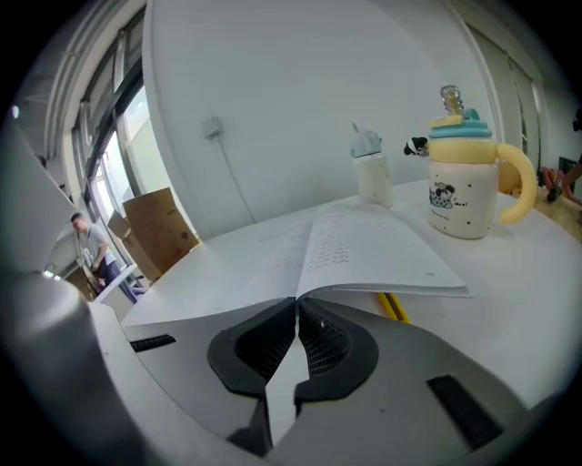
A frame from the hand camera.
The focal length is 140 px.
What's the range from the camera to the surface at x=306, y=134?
about 498 mm

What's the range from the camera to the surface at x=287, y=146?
about 526 mm

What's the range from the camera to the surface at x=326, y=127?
about 480 mm

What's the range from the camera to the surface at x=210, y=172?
about 581 mm

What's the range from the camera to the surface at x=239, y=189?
about 614 mm

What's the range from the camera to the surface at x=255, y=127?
about 495 mm

